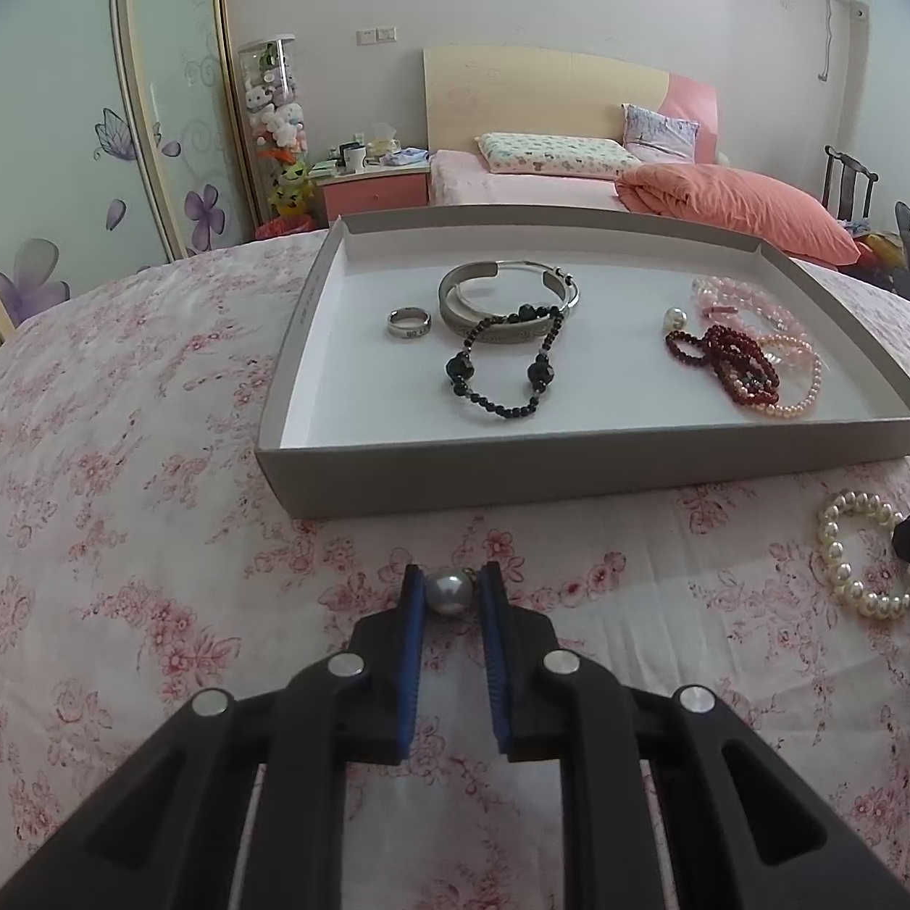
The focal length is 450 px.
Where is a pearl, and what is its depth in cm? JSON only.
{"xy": [448, 587], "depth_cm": 12.0}
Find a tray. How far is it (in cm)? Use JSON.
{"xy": [364, 423], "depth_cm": 17.2}
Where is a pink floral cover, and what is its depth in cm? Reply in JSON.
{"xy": [93, 554], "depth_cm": 13.5}
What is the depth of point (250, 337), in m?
0.221
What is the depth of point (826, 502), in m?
0.142
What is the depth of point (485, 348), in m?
0.201
